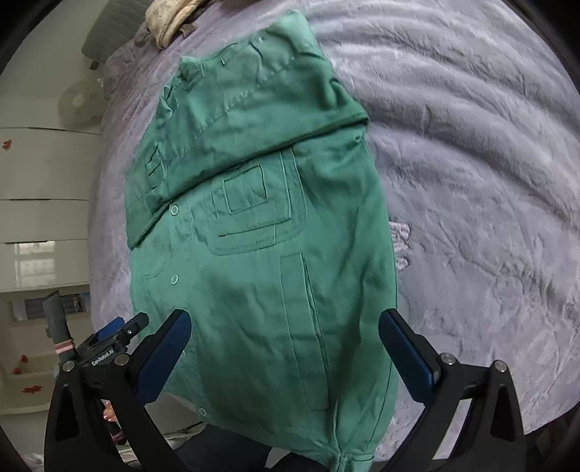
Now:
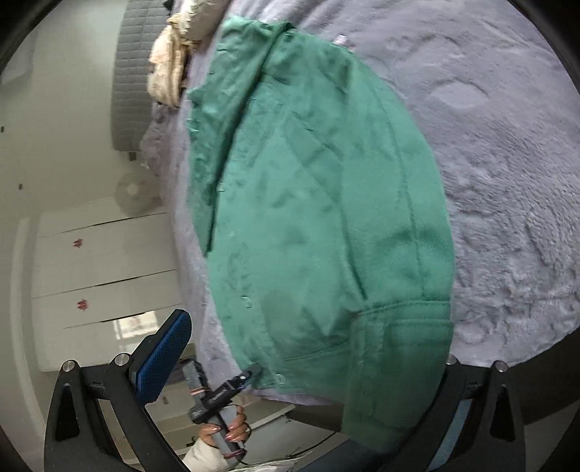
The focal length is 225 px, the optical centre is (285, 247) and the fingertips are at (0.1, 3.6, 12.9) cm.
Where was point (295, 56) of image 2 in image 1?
[345, 188]
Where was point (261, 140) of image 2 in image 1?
[244, 229]
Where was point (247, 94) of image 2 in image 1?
[256, 155]
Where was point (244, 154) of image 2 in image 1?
[216, 213]
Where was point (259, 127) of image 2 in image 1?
[249, 206]
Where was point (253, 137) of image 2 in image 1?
[236, 209]
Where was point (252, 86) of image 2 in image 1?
[267, 151]
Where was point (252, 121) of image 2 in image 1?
[244, 191]
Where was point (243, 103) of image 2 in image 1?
[244, 160]
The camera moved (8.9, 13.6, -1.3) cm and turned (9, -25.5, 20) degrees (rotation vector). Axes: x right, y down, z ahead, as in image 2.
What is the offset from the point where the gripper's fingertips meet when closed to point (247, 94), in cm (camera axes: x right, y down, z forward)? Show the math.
In image 1: (256, 155)
Lens distortion: too large to triangulate
Estimated depth ≈ 23.9 cm
Right of the camera ≈ -4.9 cm
Down from the camera ≈ -19.9 cm
From the fingertips = (right, down, depth) - fingertips = (-4.9, -19.9, 23.9) - (0.1, 3.6, 12.9) = (-5.0, -23.5, 11.0) cm
Between the fingers? no
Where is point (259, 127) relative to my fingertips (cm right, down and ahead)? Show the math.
In image 1: (249, 206)
Lens distortion: too large to triangulate
Estimated depth ≈ 24.2 cm
Right of the camera ≈ -3.2 cm
Down from the camera ≈ -14.5 cm
From the fingertips = (right, down, depth) - fingertips = (-3.2, -14.5, 24.2) - (0.1, 3.6, 12.9) = (-3.3, -18.1, 11.3) cm
Between the fingers? no
